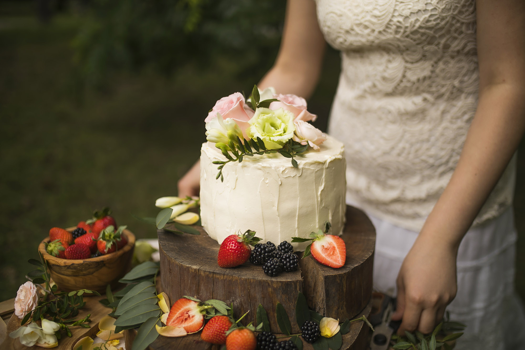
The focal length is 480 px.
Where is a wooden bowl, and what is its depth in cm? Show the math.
Pixel: (89, 267)
Opposite edges: (51, 273), (130, 260)
Size in pixels = √((130 − 51)² + (273 − 260)²) = 80 px
Physical size ≈ 9.5 cm
Depth = focal length × physical size / size in pixels = 480 × 9.5 / 80 = 57.0 cm
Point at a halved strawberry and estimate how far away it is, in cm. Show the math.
Pixel: (325, 248)
Opposite edges: (293, 237), (346, 258)
Size in pixels = √((346 − 293)² + (258 − 237)²) = 57 px
Physical size ≈ 5.9 cm
Depth = focal length × physical size / size in pixels = 480 × 5.9 / 57 = 49.7 cm
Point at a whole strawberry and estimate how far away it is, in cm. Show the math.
Pixel: (236, 249)
Opposite edges: (219, 264), (254, 233)
Size in pixels = √((254 − 219)² + (264 − 233)²) = 47 px
Physical size ≈ 4.8 cm
Depth = focal length × physical size / size in pixels = 480 × 4.8 / 47 = 49.0 cm
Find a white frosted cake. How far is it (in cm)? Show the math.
Pixel: (274, 194)
Opposite edges: (200, 199), (345, 187)
Size in pixels = √((345 − 200)² + (199 − 187)²) = 145 px
Physical size ≈ 15.7 cm
Depth = focal length × physical size / size in pixels = 480 × 15.7 / 145 = 52.0 cm
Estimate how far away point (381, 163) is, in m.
0.695
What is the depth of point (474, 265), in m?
0.694
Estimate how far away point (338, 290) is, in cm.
49.1
